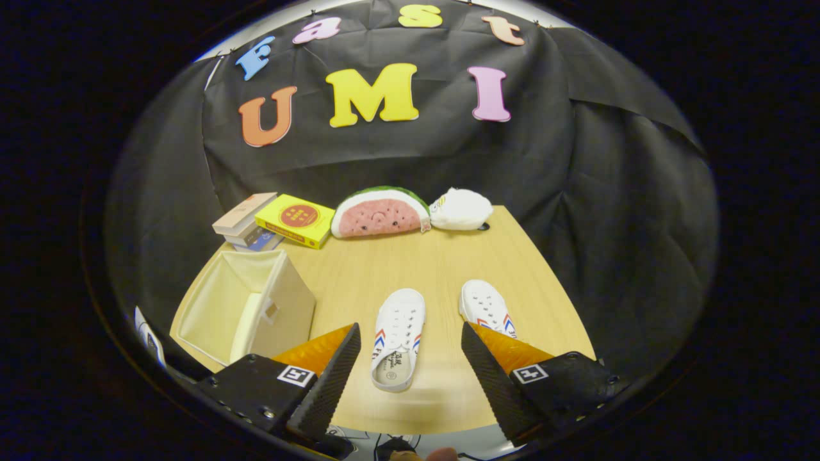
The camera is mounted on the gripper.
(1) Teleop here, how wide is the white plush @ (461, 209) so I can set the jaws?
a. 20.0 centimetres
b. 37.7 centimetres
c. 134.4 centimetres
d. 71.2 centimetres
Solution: a
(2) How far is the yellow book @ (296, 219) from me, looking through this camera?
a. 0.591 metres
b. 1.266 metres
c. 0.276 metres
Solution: a
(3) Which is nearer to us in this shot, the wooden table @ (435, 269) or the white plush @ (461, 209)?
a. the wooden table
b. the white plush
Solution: a
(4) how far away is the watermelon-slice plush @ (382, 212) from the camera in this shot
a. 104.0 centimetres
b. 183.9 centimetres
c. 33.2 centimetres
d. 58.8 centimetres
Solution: d
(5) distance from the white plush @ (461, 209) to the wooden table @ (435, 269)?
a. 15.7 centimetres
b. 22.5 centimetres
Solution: b
